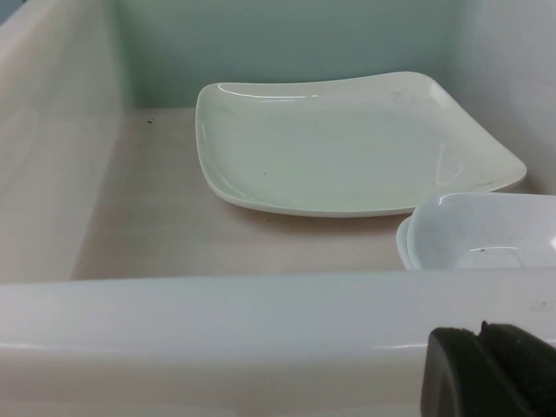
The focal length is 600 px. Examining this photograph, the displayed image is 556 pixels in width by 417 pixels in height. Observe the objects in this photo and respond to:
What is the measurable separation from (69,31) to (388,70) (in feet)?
1.05

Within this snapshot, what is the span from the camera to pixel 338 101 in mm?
578

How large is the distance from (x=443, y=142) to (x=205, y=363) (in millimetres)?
417

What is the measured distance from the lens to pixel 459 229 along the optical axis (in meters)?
0.38

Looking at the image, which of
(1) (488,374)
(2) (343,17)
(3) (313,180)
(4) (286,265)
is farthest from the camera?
(2) (343,17)

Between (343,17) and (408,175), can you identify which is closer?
(408,175)

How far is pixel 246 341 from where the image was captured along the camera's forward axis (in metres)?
0.13

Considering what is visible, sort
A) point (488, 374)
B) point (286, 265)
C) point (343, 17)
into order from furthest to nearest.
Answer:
point (343, 17), point (286, 265), point (488, 374)

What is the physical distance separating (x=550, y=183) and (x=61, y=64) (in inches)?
13.54

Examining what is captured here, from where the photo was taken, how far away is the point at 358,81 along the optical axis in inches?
23.40

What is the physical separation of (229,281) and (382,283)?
3.7 cm

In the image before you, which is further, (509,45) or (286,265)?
(509,45)

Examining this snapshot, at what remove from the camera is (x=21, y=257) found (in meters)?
0.31

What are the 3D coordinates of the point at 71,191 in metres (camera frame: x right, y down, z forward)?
(-0.138, -0.012, 0.397)

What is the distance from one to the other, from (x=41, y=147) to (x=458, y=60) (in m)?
0.40

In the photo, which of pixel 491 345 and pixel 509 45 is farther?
pixel 509 45

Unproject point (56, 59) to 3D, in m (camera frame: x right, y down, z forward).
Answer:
(-0.142, -0.096, 0.383)

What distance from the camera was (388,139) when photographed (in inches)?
20.41

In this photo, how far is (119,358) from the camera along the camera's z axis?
0.13 m

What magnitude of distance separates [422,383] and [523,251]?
0.916 ft

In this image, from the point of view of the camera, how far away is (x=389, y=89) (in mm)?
586

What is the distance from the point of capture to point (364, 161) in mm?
488

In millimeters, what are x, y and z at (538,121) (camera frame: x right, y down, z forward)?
(188, -63, 449)
